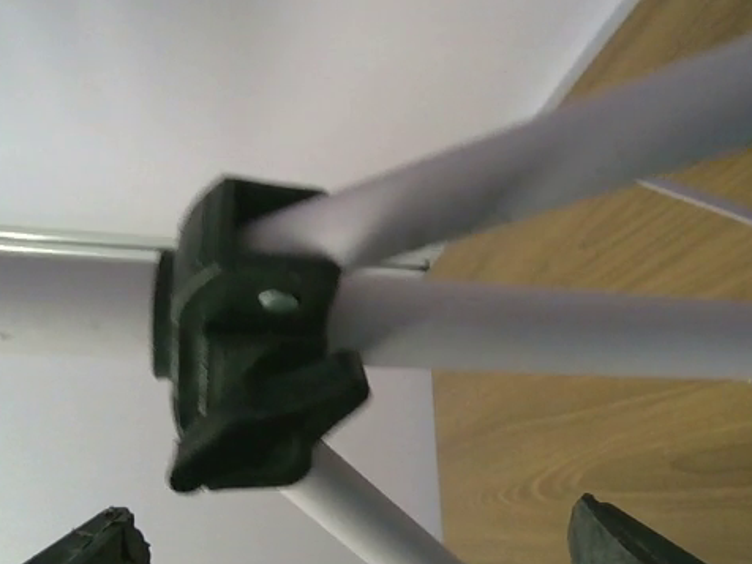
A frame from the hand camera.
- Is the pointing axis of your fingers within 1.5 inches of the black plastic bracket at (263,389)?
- yes
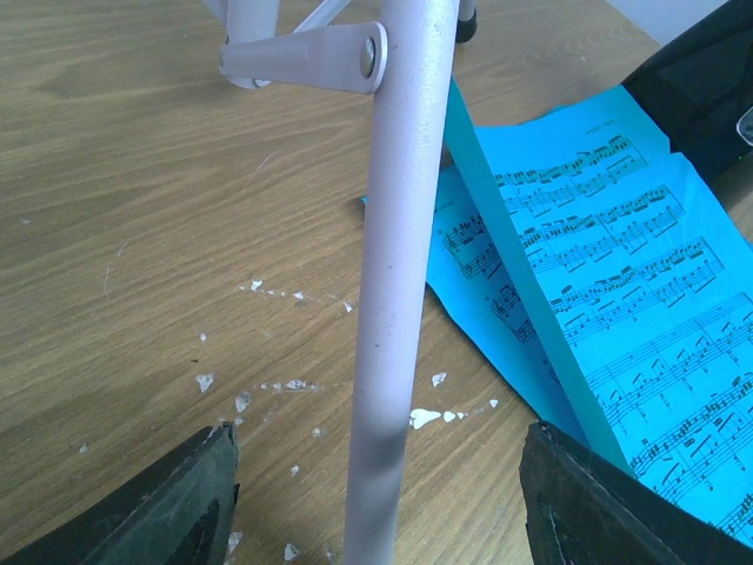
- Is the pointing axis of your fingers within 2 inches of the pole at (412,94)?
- no
